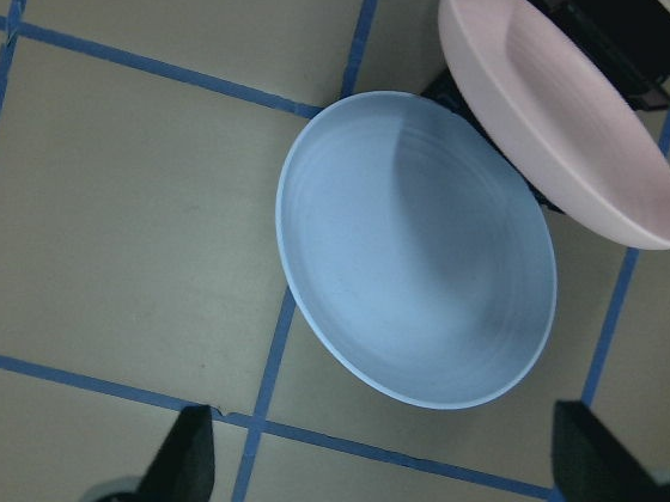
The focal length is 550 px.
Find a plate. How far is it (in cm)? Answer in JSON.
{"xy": [416, 250], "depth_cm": 38.0}
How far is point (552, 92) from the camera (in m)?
0.373
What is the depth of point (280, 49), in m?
0.396
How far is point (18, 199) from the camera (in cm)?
39.6
